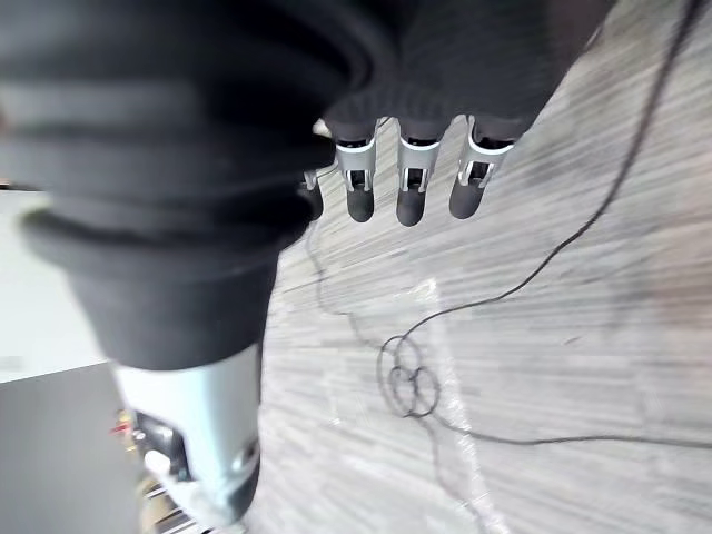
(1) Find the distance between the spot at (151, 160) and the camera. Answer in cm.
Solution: roughly 5.7 centimetres
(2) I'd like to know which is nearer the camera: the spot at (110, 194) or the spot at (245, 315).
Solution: the spot at (110, 194)
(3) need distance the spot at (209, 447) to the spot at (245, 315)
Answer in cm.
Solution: roughly 7.3 centimetres
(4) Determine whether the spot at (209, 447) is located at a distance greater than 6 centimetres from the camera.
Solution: yes
